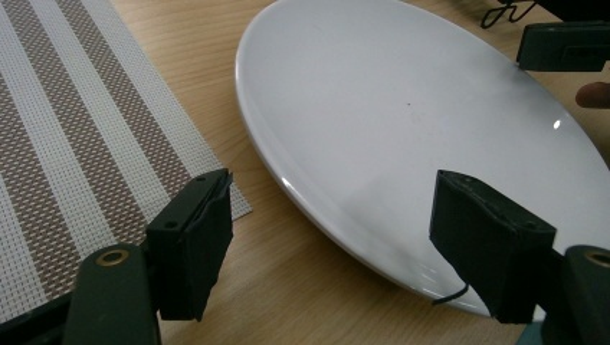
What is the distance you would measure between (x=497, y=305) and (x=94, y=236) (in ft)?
0.405

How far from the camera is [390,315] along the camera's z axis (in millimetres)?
122

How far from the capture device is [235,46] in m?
0.189

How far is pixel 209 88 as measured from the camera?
0.164 metres

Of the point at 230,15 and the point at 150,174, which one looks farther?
the point at 230,15

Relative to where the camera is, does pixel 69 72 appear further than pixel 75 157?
Yes

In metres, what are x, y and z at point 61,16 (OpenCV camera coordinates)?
(-0.129, -0.083, 0.164)

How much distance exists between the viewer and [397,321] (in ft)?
0.399

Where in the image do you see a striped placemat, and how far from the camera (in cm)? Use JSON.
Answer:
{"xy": [79, 130], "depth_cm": 13.0}

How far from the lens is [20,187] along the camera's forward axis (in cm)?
11.1

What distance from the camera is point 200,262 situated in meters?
0.071

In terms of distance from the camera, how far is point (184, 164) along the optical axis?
0.134 meters

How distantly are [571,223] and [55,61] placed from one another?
26.9 cm

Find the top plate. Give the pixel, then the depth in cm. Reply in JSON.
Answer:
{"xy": [402, 108], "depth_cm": 18.8}

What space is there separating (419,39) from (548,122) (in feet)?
0.324

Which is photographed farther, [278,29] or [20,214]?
[278,29]

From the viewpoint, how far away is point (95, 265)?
0.192 feet

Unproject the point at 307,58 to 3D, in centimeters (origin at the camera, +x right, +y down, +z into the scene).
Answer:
(0.2, -6.3, 17.3)

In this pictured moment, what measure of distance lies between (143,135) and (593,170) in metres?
0.243
